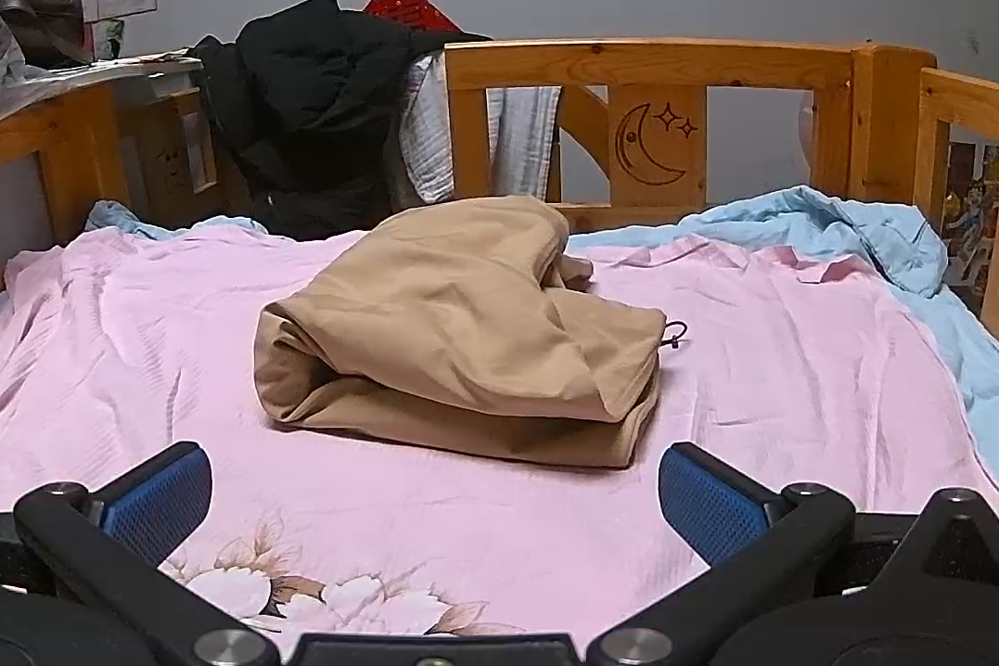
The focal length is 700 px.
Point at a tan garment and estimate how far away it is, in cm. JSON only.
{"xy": [444, 334], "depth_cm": 46.8}
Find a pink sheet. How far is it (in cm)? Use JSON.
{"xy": [120, 351], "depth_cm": 57.5}
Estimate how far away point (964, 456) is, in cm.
35.9
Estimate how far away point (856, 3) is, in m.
1.95
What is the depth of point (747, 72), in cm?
73.3
